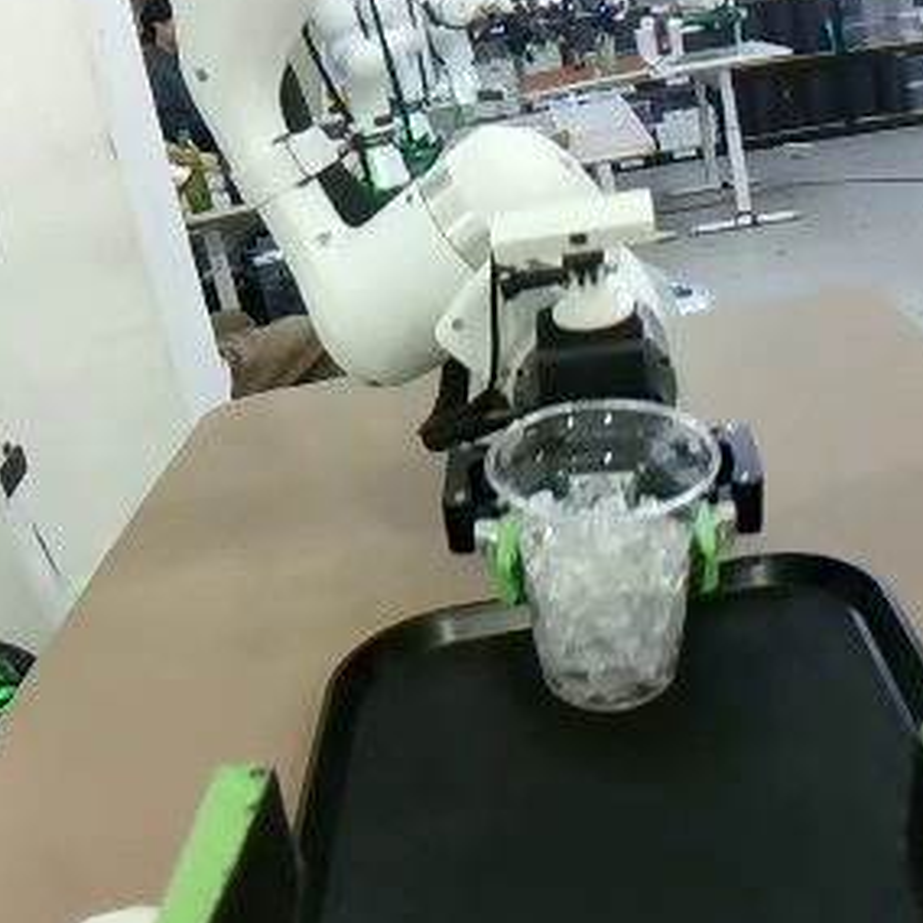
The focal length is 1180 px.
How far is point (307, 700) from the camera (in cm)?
55.5
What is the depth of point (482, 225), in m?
0.62
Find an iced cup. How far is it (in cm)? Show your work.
Pixel: (606, 482)
Edges: (555, 692), (615, 402)
Size in the image = sqrt((615 - 555)^2 + (692 - 402)^2) = 296 px
Actual size: about 12.3 cm
Distance from the camera = focal length * actual size / size in the image = 1180 * 12.3 / 296 = 49.0 cm
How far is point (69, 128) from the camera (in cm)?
188.2
